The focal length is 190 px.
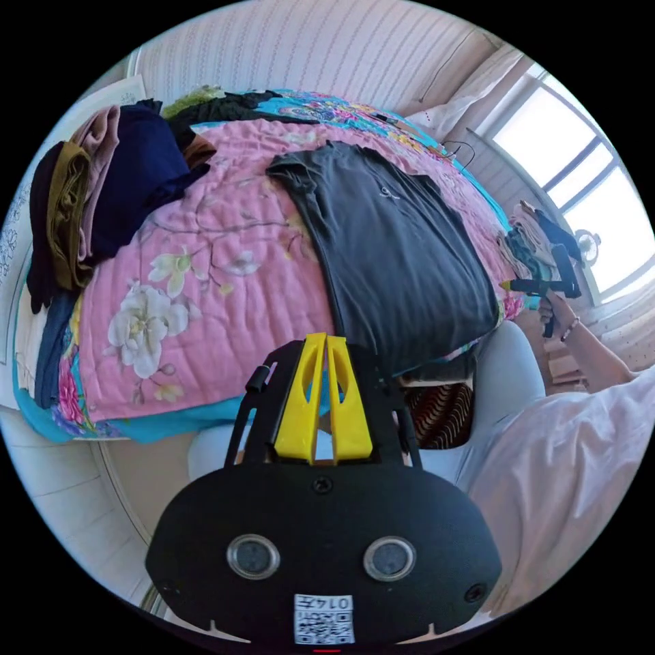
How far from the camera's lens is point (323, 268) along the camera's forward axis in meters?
0.266

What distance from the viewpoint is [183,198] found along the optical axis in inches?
9.50

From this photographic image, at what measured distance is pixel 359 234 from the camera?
303 millimetres

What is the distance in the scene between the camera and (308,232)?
275 millimetres

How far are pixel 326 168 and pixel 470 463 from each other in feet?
2.187

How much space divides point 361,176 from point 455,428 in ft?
2.055

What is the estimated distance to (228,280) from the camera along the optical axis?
22.5 centimetres

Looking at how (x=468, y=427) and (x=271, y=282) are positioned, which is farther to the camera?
(x=468, y=427)

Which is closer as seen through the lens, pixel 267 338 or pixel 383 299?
pixel 267 338

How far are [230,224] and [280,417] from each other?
0.297 metres

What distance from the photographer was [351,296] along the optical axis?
0.883 ft

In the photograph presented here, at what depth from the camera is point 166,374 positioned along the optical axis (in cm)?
17.8

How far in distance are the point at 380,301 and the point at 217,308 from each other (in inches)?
9.03

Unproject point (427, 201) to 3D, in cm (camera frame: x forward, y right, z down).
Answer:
(42.8, 27.3, -37.5)

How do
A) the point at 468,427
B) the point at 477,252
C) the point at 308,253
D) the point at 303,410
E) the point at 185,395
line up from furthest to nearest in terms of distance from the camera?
the point at 477,252 > the point at 468,427 > the point at 308,253 > the point at 185,395 > the point at 303,410

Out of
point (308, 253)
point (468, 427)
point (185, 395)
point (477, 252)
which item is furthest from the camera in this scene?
point (477, 252)

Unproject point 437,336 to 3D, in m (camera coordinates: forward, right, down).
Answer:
(0.333, 0.201, 0.007)

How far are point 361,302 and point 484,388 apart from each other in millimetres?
385

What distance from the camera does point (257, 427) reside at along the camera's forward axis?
0.065m

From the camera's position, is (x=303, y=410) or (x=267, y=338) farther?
(x=267, y=338)

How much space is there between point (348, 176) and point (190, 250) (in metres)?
0.380

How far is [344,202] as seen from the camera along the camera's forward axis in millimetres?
319

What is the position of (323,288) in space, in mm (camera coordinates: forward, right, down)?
(264, -11, -63)
